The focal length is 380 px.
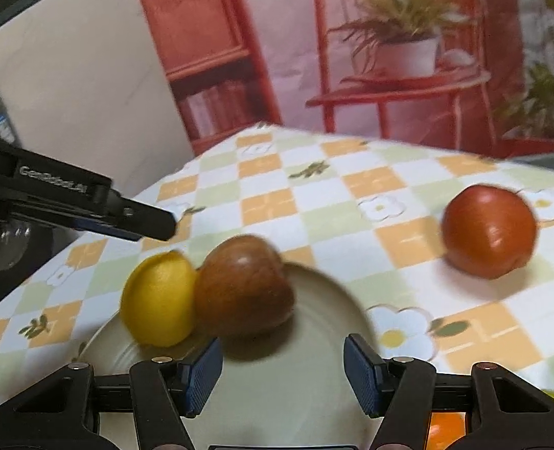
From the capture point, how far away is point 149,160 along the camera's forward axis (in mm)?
1174

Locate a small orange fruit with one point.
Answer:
(444, 432)

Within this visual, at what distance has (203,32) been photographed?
2.315 ft

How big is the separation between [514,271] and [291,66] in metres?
0.660

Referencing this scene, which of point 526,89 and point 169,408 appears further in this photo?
point 526,89

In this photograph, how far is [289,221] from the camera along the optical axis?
1.165 feet

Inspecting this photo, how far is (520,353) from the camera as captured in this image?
0.179 meters

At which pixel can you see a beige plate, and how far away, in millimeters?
[316, 381], 199 millimeters

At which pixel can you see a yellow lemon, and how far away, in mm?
(158, 299), 224 mm

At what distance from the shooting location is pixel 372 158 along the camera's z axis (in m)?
0.429

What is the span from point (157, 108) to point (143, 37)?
0.230m

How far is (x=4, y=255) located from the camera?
95.1 centimetres

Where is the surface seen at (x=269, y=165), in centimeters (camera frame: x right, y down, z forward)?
(-0.9, -7.4, 47.3)

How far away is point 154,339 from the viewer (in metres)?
0.227

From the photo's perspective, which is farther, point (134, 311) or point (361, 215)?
point (361, 215)

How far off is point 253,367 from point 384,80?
744 millimetres

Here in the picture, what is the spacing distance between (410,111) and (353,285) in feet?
2.251

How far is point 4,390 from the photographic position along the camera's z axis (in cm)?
24.6

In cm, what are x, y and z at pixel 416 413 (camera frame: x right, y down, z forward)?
(2.9, 3.8, 6.8)

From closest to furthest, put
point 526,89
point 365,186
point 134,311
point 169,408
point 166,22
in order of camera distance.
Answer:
1. point 169,408
2. point 134,311
3. point 365,186
4. point 166,22
5. point 526,89

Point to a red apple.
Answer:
(490, 230)

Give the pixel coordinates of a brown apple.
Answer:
(245, 287)
